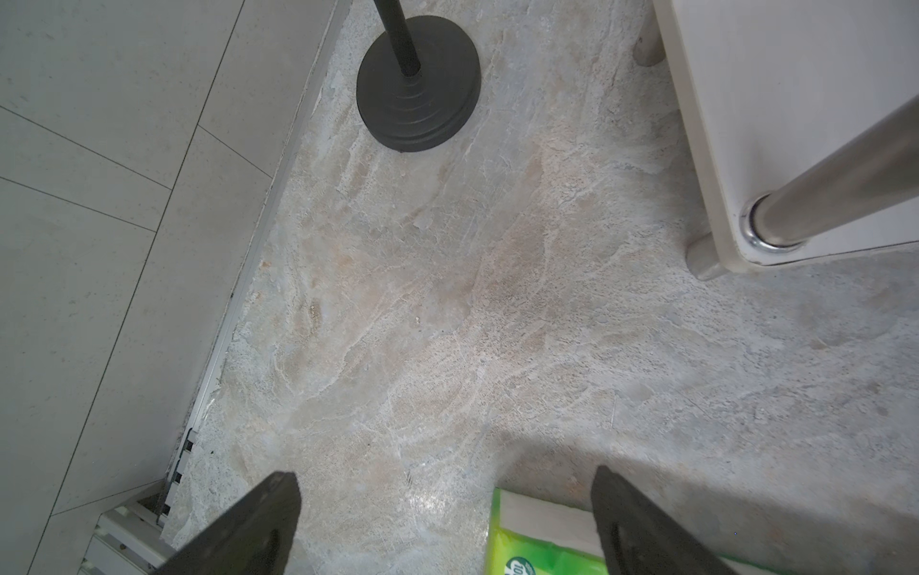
[request] How far across, left or right, is the green box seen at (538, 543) from the jaws?
[reply] Right by 0.047 m.
[request] For the hand to aim right at the black stand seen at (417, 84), up or down according to its camera?
[reply] Up.
[request] How do I get my jaws over to the shelf leg? Need all three directions.
[reply] Right by 0.151 m, up by 0.055 m, forward by 0.085 m.
